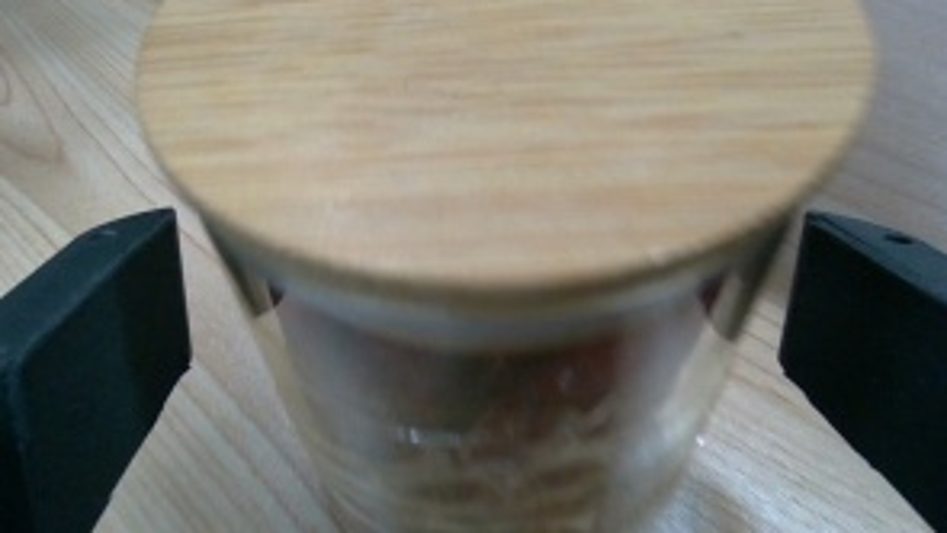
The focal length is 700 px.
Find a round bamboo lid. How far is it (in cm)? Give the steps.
Position in the image: (505, 75)
Edges: (139, 100), (871, 74)
Apparent size = √((871 − 139)² + (100 − 74)²) = 732 px
Physical size ≈ 6.2 cm
Depth = focal length × physical size / apparent size = 700 × 6.2 / 732 = 5.9 cm
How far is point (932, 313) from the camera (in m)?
0.071
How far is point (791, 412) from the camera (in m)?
0.123
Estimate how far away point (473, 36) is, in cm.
6.4
